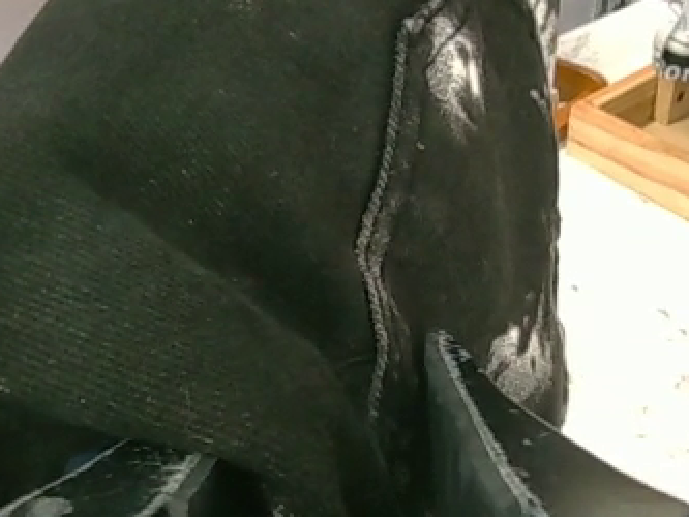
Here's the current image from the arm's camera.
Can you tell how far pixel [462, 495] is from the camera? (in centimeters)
approximately 8.6 centimeters
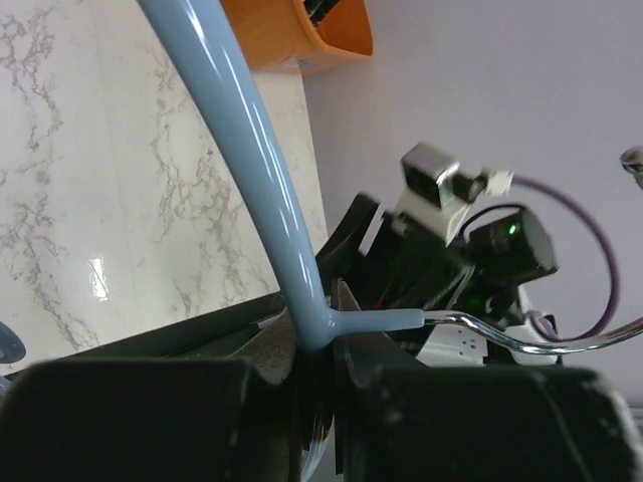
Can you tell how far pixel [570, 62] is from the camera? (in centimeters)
approximately 72.8 centimeters
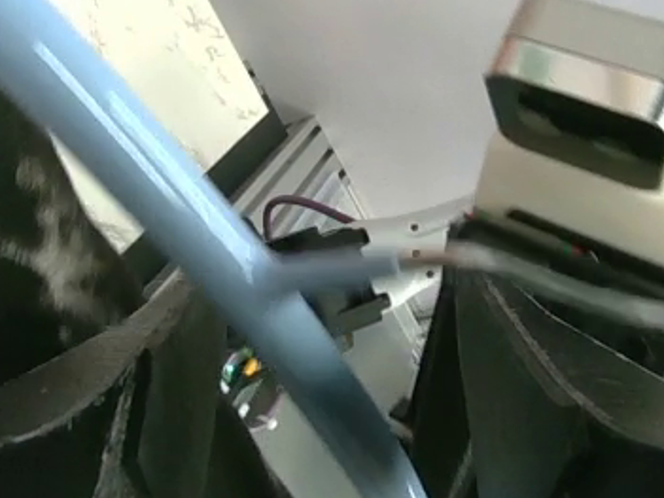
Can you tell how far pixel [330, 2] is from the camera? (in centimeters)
approximately 71.9 centimeters
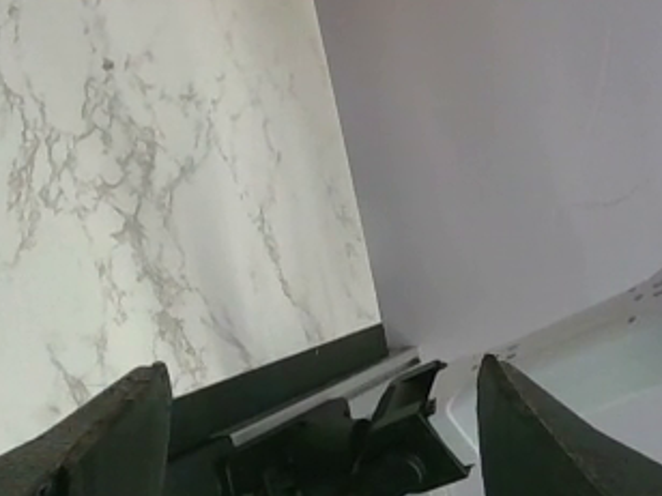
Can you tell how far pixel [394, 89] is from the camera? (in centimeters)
approximately 90.5 centimeters
